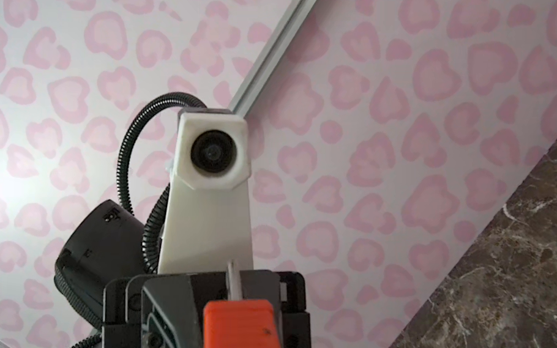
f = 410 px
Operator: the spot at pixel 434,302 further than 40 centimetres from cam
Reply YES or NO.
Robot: YES
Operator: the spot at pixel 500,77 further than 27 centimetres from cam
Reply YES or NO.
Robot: YES
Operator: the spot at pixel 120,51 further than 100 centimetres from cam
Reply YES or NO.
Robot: NO
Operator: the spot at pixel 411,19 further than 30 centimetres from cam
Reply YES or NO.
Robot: YES
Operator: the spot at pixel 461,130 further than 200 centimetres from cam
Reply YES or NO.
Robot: NO
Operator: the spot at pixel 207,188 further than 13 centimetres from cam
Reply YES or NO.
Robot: YES
